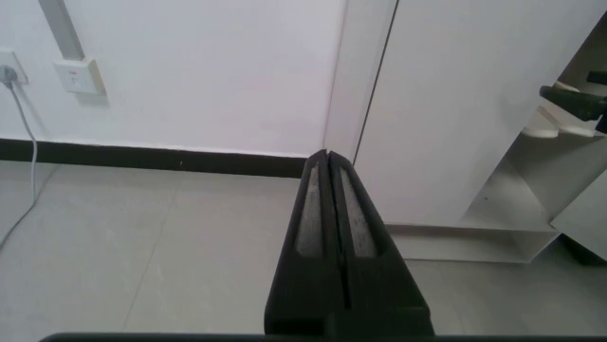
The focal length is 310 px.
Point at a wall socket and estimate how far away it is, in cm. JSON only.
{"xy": [73, 77], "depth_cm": 71.3}
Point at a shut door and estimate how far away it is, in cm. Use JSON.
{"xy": [474, 95], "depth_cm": 48.8}
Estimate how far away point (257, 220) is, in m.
0.84
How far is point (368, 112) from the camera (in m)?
0.50
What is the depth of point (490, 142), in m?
0.55
